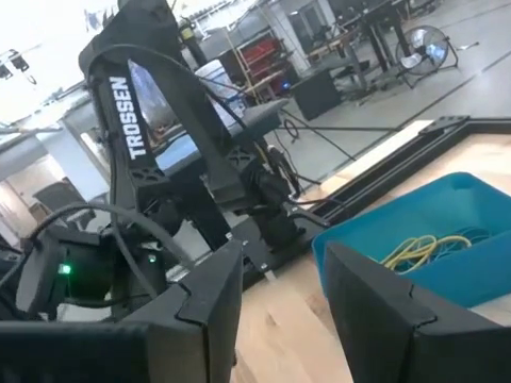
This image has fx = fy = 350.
Prompt: To reach the teal bin seen at column 490, row 269, how far do I go left or right, up or down, forward or back?
1: 18.7 cm to the right; 10.4 cm up; 14.9 cm forward 2: 18.7 cm to the left; 10.4 cm up; 14.9 cm forward 3: 18.7 cm to the left; 10.4 cm down; 14.9 cm forward 4: 18.7 cm to the right; 10.4 cm down; 14.9 cm forward
Response: 4

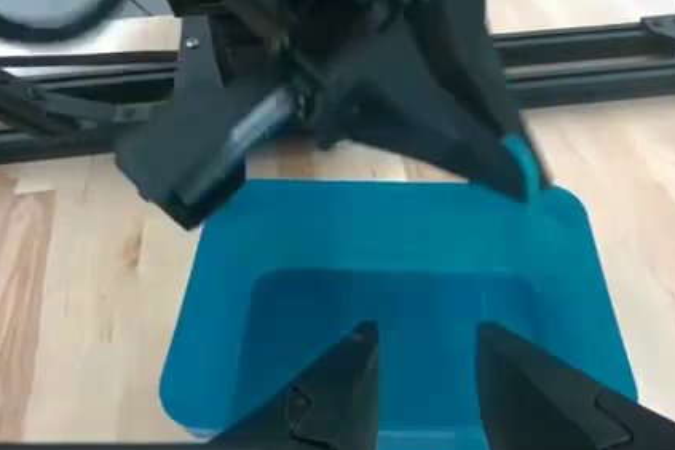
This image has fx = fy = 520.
Prompt: To reach the black frame rail seen at column 671, row 55, how far do I go left or right, up or down, forward or back?
1: 23.1 cm to the right; 5.8 cm down; 36.5 cm forward 2: 23.1 cm to the right; 5.8 cm up; 36.5 cm forward 3: 23.1 cm to the left; 5.8 cm down; 36.5 cm forward 4: 23.1 cm to the left; 5.8 cm up; 36.5 cm forward
Response: 2

